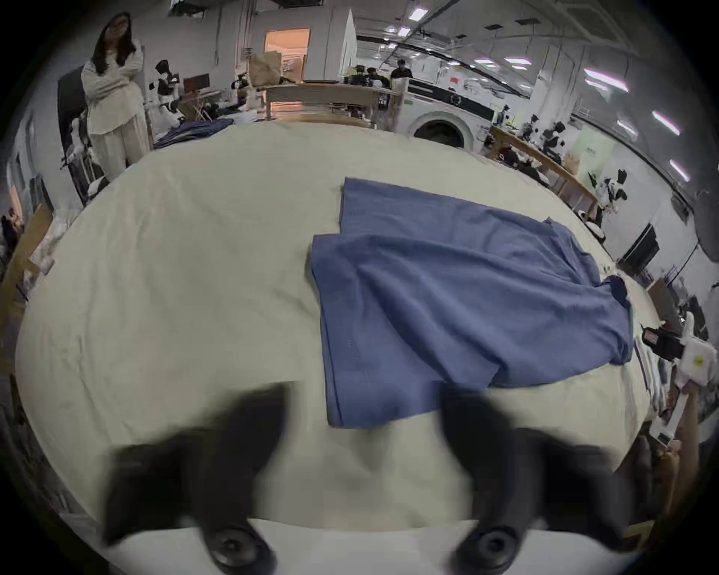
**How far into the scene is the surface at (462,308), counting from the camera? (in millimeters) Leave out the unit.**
190

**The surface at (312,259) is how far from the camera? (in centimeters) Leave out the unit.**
19.7

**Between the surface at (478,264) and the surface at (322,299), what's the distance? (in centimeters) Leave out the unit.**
17.9

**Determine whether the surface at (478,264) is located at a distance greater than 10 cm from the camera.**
Yes

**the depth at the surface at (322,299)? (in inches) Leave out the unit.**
7.0

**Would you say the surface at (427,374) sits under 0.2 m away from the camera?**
Yes

